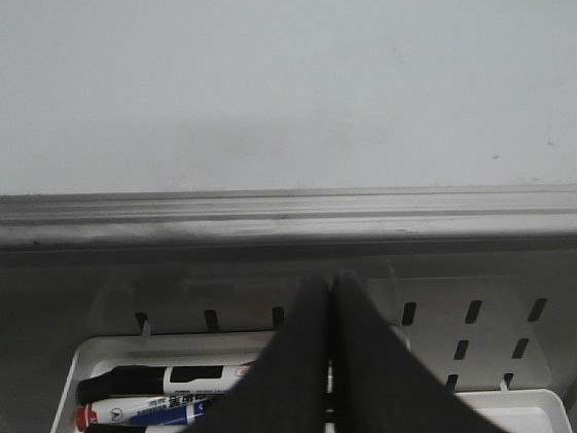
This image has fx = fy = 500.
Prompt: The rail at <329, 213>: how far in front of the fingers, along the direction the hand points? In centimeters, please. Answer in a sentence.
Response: The fingertips would draw level with the rail at <329, 213> after a forward move of 8 centimeters.

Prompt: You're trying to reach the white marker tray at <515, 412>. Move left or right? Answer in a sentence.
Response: Relative to the gripper, the white marker tray at <515, 412> is on the right.

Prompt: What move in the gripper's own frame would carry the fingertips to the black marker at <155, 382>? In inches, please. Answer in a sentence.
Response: The fingertips will meet the black marker at <155, 382> after a gripper-frame move of 4 inches left, 6 inches down and 5 inches forward.

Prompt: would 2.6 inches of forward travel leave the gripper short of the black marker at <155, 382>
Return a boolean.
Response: True

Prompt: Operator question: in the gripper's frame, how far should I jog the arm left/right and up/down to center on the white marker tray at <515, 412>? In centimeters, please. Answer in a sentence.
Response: To line the gripper up with the white marker tray at <515, 412> in its own frame, it should move 14 centimeters right and 23 centimeters down.

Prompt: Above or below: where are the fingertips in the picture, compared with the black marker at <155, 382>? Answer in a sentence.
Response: The fingertips appear above the black marker at <155, 382> in the picture.

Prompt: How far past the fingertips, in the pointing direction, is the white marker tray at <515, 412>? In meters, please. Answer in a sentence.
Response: The white marker tray at <515, 412> lies ahead of the gripper tips, along the gripper axis, by 0.19 meters.

